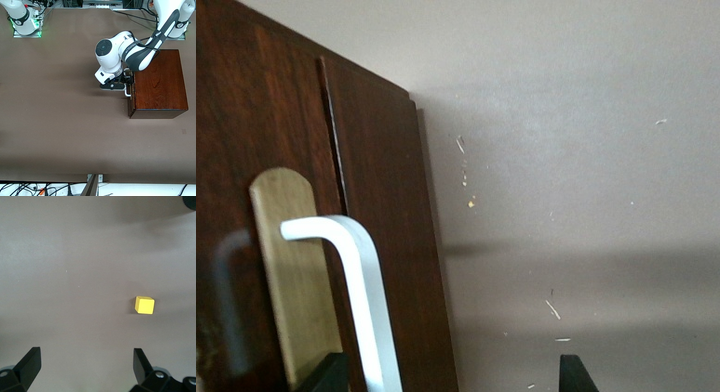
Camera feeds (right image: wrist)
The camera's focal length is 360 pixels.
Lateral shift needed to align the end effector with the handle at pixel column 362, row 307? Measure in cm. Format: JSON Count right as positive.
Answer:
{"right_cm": -3.2}
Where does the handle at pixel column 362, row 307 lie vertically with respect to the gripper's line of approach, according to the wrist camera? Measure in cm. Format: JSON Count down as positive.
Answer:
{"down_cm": -3.5}
